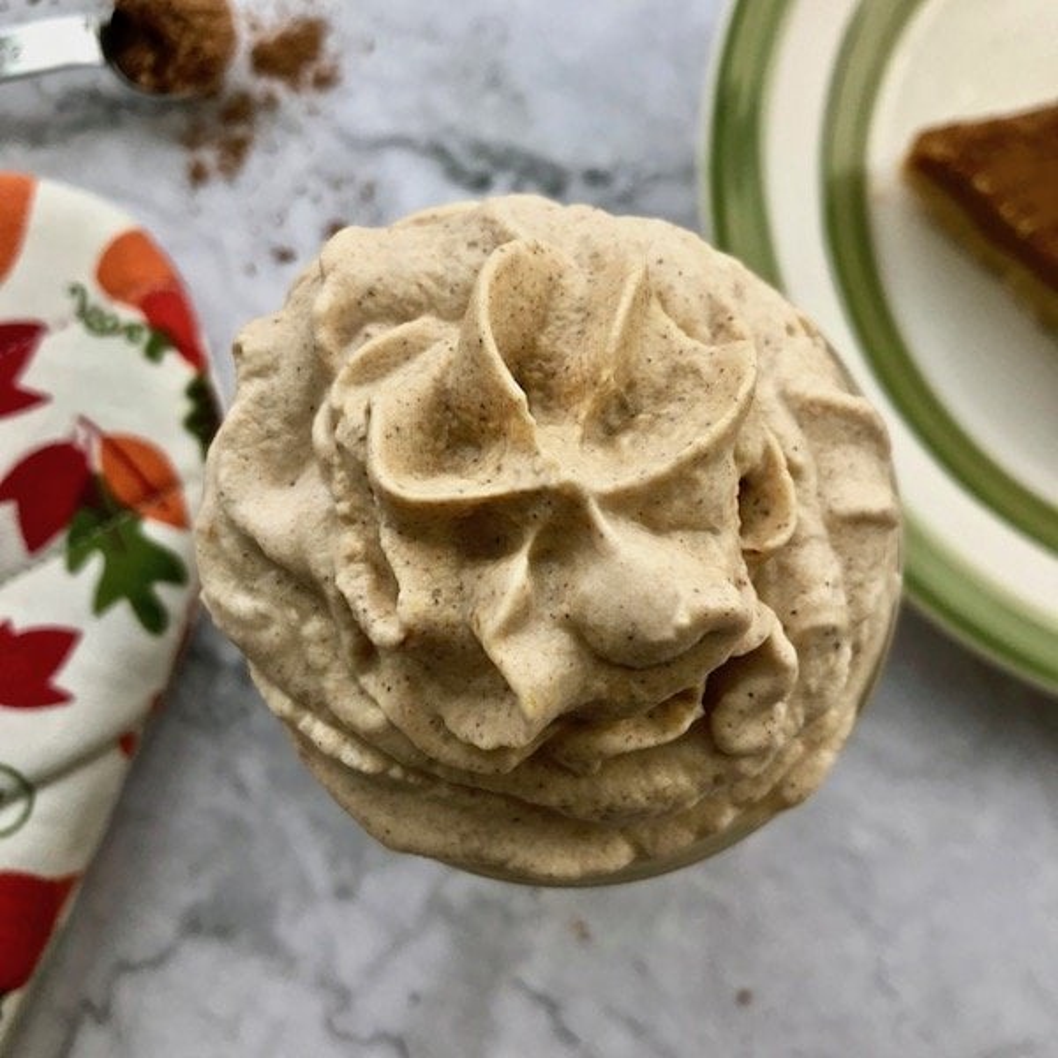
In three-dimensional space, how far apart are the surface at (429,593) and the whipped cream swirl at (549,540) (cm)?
1.6 cm
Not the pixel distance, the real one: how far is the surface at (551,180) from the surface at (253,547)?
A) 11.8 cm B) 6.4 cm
A
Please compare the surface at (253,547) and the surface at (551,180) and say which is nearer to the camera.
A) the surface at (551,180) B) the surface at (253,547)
B
